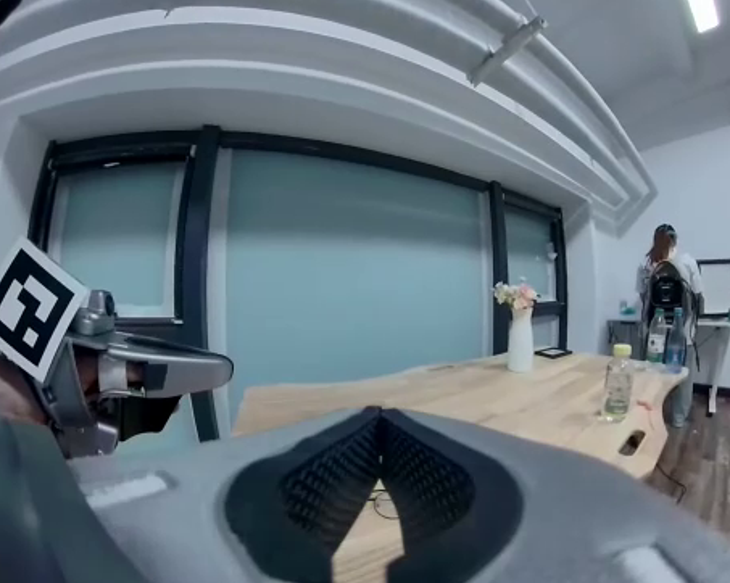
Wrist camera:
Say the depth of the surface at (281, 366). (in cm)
109.8 centimeters.
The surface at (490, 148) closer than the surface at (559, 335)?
Yes.
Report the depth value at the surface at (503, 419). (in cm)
48.7 centimeters.
